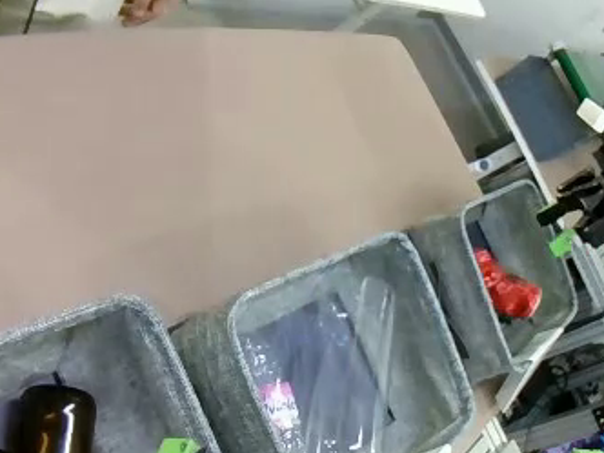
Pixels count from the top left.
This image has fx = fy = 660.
[request] Camera-to-spot at pixel <441, 399> range? No need to be exact.
[reply] 678 mm.
[request] I want to know how far the spot at pixel <204, 31> is from the spot at pixel <213, 4>. No need to be exact.
[reply] 1657 mm.
[request] Between the spot at pixel <182, 182> and the spot at pixel <401, 80>, which is further from where the shot was taken?
[reply] The spot at pixel <401, 80>.
[request] Say the depth of the spot at pixel <204, 31>. No need to be exact.
[reply] 777 mm.
[request] how far away is the spot at pixel <441, 399> from the spot at pixel <13, 51>
No need to be exact.
[reply] 559 mm.
